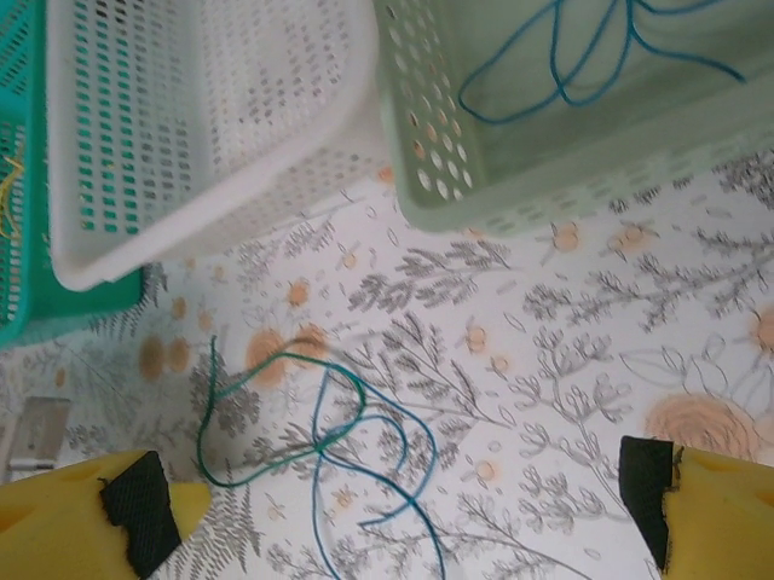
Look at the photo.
how far to the teal basket at (x=39, y=311) from the fingertips
[centimeters] Leave out the unit.
35.4
In the wrist view, how should the gripper be shifted to sit in line with the pale green basket at (x=675, y=120)? [centimeters] Leave out the unit. Count right and down as positive.
[8.4, -5.9]
What vertical jog, in the gripper's own frame, puts the fingertips in line with the white basket at (x=206, y=117)? [centimeters] Leave out the unit. Use signs: + is down.
-3.6
